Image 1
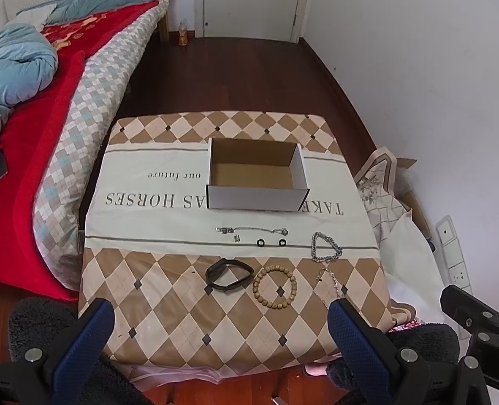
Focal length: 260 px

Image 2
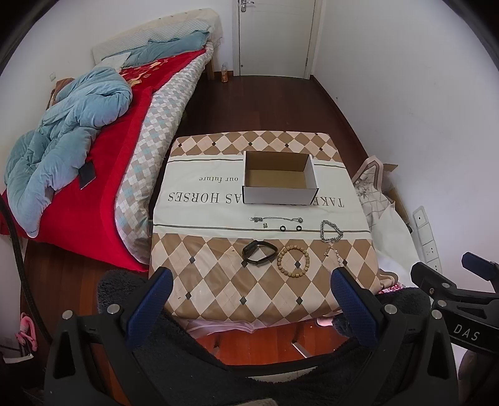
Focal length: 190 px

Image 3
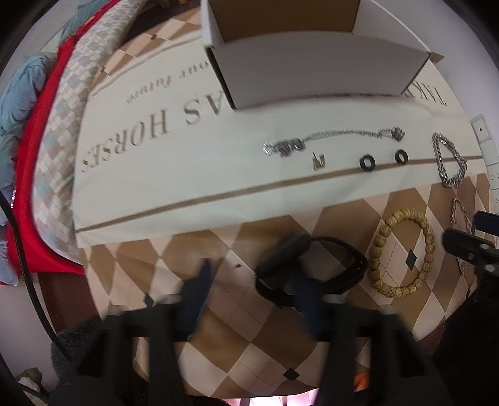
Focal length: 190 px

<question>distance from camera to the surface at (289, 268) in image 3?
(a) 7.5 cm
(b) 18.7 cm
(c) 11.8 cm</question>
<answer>c</answer>
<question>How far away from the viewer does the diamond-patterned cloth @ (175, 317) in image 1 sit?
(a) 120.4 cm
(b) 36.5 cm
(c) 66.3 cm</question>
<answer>b</answer>
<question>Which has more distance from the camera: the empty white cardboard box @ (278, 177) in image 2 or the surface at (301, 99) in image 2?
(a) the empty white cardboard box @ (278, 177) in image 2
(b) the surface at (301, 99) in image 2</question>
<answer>b</answer>
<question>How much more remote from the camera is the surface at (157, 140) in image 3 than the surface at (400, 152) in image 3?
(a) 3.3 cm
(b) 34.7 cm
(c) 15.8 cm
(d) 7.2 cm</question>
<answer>a</answer>
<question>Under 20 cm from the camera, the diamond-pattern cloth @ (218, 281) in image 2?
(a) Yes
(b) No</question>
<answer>b</answer>
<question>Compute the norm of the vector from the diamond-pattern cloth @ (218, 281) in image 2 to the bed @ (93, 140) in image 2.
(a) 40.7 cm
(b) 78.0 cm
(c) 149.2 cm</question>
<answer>b</answer>
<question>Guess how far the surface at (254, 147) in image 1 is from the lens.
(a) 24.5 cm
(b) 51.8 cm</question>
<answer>b</answer>
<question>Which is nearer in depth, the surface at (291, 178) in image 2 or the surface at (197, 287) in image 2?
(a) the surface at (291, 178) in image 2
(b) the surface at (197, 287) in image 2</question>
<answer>b</answer>
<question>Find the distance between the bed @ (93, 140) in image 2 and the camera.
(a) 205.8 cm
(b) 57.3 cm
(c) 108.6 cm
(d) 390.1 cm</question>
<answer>b</answer>
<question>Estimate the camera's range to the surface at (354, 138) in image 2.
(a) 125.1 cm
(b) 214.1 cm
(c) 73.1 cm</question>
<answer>a</answer>
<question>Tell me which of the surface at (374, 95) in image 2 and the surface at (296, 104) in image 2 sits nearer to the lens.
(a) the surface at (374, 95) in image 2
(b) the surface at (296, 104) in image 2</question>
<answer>a</answer>
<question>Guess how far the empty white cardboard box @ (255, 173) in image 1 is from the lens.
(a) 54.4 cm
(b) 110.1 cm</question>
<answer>a</answer>
